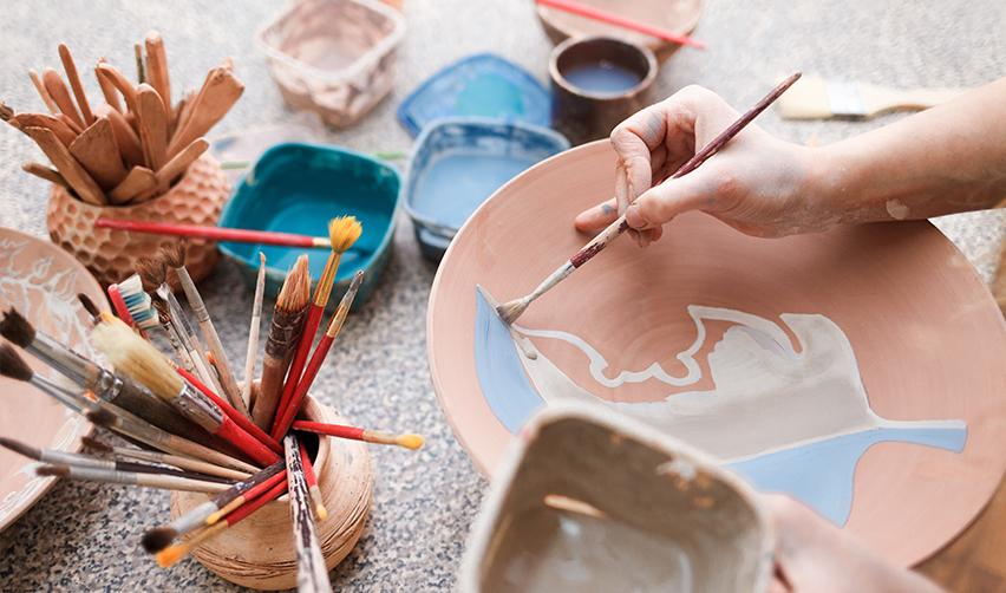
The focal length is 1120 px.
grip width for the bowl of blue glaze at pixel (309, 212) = 0.118m
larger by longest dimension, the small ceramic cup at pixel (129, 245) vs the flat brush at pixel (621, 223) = the flat brush
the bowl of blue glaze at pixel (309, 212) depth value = 0.752m
